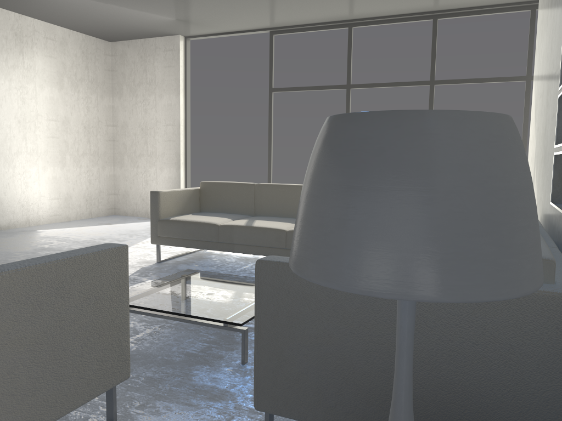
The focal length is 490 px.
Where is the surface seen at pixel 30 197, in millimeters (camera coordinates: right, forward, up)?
(-3053, 5931, 157)

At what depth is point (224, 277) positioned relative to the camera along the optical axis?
2.79 metres

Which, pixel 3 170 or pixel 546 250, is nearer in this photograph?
pixel 546 250

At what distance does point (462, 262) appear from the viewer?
1.76 ft

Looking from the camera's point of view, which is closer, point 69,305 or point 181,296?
point 69,305

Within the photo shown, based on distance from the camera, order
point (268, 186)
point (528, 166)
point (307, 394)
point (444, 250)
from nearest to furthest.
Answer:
point (444, 250), point (528, 166), point (307, 394), point (268, 186)

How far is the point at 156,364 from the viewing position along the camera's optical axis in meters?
2.04

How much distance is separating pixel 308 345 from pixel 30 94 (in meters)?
5.77

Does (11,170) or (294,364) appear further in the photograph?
(11,170)

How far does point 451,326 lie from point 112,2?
5.22 metres

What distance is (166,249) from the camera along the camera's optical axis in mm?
4621

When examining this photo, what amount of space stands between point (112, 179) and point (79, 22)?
7.24 feet

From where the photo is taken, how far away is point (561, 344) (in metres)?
1.05

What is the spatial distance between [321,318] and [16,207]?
554 centimetres

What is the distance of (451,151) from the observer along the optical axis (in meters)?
0.55

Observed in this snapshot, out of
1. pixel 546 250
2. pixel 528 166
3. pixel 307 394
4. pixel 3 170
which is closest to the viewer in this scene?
pixel 528 166

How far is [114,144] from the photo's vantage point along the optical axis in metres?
7.11

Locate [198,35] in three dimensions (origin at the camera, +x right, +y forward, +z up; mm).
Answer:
(-1097, 6508, 2345)

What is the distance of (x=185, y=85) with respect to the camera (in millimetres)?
6664

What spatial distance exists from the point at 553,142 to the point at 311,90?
4.00 meters

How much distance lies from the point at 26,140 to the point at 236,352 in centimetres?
486

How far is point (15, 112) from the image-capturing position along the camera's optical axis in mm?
5678

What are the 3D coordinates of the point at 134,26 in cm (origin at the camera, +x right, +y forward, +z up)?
(-184, 612, 232)
